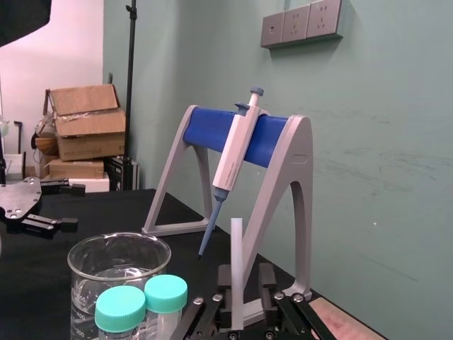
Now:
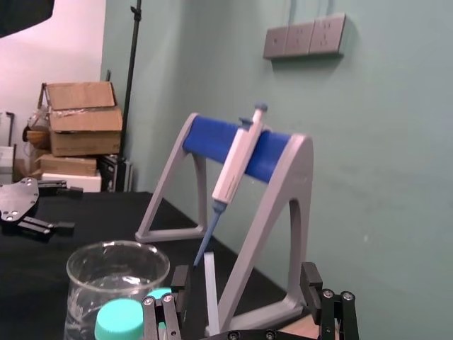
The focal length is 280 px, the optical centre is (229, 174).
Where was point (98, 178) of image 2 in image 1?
[106, 180]
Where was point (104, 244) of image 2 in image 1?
[105, 236]
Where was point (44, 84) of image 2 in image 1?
[47, 91]
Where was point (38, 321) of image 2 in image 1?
[48, 316]
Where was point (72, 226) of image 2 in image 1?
[75, 221]
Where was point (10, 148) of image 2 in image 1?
[20, 155]
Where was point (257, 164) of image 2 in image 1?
[256, 149]
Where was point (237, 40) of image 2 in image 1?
[234, 31]
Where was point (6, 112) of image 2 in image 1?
[14, 122]
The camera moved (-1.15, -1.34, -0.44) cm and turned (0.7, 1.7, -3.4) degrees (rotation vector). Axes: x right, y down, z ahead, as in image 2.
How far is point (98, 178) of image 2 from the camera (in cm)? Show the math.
In image 1: (106, 180)
Lens distortion: small
Corrected for the turn = (106, 180) rotated by (-0.7, -1.7, 3.4) degrees = (96, 176)
Parallax in x = 96 − 98 = -2 px, too small to triangulate
Depth ≈ 168.1 cm
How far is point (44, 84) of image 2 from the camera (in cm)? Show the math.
In image 1: (47, 91)
Lens distortion: small
Corrected for the turn = (47, 91) rotated by (-0.7, -1.7, 3.4) degrees = (41, 82)
Parallax in x = 41 − 44 = -3 px, too small to triangulate
Depth ≈ 163.2 cm
